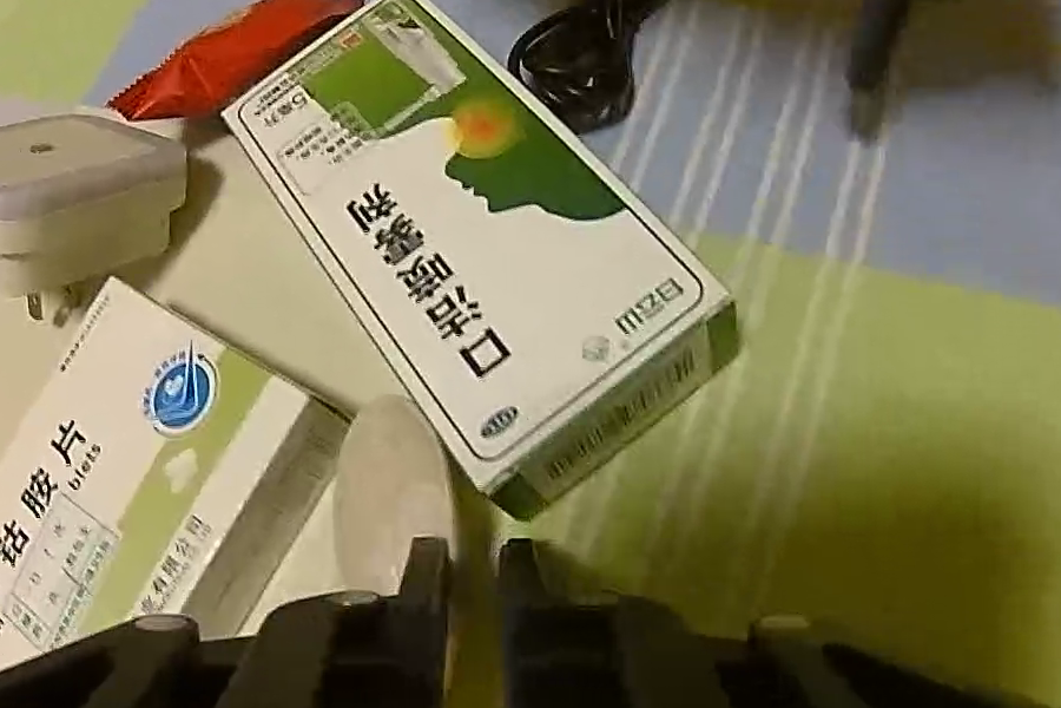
What's the minimum gripper opening that fits around the cardboard box located at (535, 310)? Reply in plain English. -> The cardboard box located at (535, 310): about 5.2cm.
Is the cardboard box located at (535, 310) nearer the camera than the red packet, or is it the reverse? Reply in plain English. -> Should be the cardboard box.
